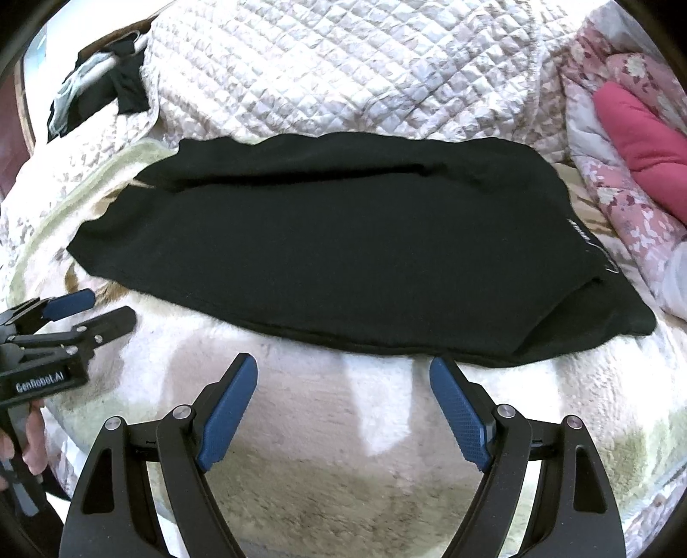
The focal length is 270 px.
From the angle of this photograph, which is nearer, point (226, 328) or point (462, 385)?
point (462, 385)

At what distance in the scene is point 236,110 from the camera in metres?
0.408

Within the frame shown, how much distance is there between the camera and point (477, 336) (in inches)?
4.67

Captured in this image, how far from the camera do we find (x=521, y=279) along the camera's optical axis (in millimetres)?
138

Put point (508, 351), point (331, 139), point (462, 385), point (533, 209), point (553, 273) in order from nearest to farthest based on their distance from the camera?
1. point (462, 385)
2. point (508, 351)
3. point (553, 273)
4. point (533, 209)
5. point (331, 139)

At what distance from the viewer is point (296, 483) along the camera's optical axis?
87 millimetres

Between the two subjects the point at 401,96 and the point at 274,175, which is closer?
the point at 274,175

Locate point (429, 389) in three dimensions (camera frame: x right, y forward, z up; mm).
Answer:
(41, 114, -52)

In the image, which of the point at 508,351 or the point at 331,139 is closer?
the point at 508,351

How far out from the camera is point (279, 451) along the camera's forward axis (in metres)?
0.097

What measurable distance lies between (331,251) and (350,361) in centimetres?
7.5

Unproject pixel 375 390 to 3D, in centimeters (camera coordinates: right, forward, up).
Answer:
(1.5, 11.6, -5.2)

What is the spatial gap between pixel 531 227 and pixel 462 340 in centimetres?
12.9

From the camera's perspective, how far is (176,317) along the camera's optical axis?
0.149 meters

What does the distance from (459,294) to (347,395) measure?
0.265 ft

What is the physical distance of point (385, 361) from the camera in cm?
12.6

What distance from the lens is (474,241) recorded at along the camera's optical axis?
0.167 m

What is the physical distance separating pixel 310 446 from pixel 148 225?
286 mm

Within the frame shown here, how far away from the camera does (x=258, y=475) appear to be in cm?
8.9

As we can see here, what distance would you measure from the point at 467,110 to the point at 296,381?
18.09 inches

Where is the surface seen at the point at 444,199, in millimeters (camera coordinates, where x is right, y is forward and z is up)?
(87, 211, 69)

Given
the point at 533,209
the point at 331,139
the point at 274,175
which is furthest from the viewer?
the point at 331,139

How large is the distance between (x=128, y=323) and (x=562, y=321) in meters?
0.271
